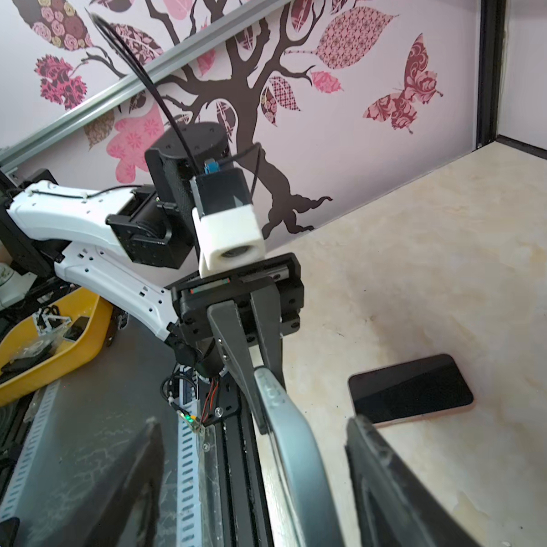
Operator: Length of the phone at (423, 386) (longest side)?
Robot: around 144 millimetres
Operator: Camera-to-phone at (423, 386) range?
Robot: around 412 millimetres
